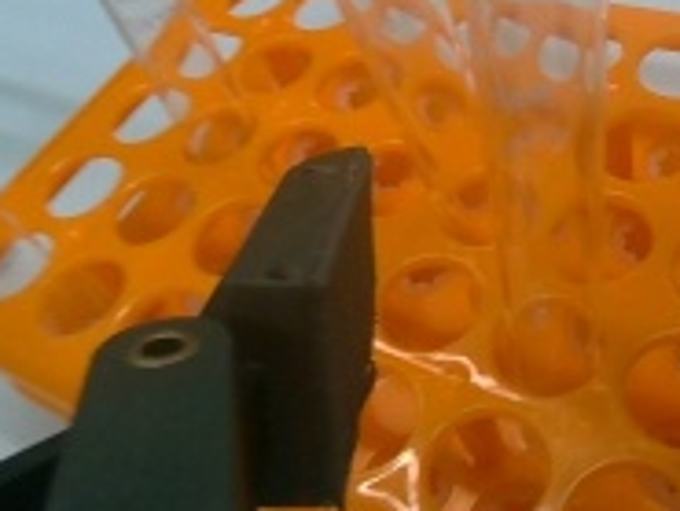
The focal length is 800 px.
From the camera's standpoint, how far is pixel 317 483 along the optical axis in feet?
0.268

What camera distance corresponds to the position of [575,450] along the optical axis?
0.114 m

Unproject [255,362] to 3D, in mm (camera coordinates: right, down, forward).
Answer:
(-8, 10, 78)

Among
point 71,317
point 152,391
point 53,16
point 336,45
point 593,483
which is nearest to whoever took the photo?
point 152,391

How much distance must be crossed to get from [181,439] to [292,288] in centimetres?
1.8

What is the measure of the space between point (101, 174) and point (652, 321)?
5.05 inches

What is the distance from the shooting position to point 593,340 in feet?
0.404

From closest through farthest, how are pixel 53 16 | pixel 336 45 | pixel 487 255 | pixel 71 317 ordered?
pixel 487 255, pixel 71 317, pixel 336 45, pixel 53 16

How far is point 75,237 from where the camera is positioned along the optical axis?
0.177 meters

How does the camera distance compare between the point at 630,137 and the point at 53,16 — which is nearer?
the point at 630,137

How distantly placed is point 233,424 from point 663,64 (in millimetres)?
132

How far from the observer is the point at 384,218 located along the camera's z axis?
0.500 feet

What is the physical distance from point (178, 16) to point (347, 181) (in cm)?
7.2

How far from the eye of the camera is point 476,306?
0.134 m

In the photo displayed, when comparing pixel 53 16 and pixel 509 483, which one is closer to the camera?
pixel 509 483

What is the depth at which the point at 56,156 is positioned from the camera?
0.635 feet

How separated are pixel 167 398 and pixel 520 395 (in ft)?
0.225

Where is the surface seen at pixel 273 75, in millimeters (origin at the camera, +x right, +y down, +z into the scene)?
(-15, -44, 196)

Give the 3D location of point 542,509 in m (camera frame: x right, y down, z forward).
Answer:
(0.029, 0.036, 0.111)

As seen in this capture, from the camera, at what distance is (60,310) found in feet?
0.550

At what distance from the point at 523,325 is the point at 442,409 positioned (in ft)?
0.063

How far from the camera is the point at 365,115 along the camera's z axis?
0.171 m

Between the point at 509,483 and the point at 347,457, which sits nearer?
the point at 347,457
